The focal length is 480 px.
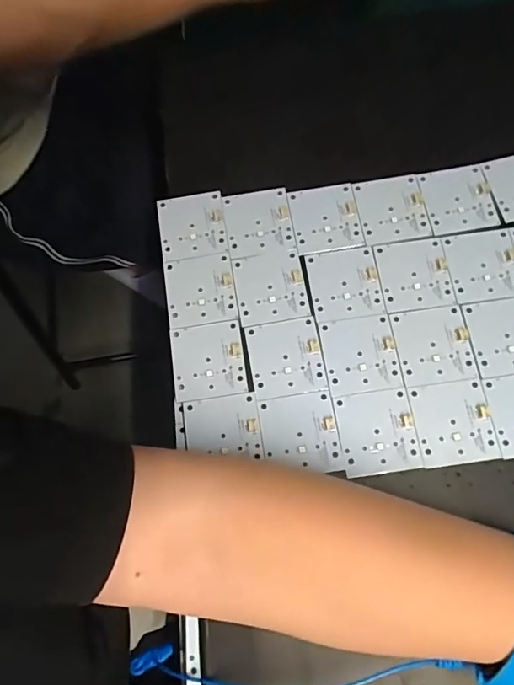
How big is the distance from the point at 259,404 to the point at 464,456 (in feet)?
0.392

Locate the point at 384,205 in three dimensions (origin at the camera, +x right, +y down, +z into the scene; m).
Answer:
(0.083, -0.090, 0.315)

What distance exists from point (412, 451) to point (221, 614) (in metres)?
0.134

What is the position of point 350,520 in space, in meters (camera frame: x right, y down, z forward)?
(0.042, 0.080, 0.214)

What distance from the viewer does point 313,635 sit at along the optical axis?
216 mm

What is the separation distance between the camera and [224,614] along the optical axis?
217 millimetres

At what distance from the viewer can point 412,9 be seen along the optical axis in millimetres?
358

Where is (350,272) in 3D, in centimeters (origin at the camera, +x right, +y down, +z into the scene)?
(6.0, -4.4, 30.5)

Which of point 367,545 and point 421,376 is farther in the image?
point 421,376

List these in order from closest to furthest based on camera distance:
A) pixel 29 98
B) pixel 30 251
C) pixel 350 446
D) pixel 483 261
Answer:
pixel 350 446 < pixel 483 261 < pixel 29 98 < pixel 30 251

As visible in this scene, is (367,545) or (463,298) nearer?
(367,545)

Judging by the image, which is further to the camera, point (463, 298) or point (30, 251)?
point (30, 251)

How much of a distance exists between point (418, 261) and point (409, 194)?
1.86 inches

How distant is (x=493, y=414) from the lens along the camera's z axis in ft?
0.905

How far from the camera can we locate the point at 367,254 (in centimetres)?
30.9

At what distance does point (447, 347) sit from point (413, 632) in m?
0.154

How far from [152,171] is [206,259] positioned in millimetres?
244

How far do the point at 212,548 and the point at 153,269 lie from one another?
0.745 metres

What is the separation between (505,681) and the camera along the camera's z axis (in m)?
0.206

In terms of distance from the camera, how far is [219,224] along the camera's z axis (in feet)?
1.042

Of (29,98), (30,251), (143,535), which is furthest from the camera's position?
(30,251)

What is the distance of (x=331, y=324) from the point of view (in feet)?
0.973

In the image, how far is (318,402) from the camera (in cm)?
28.3
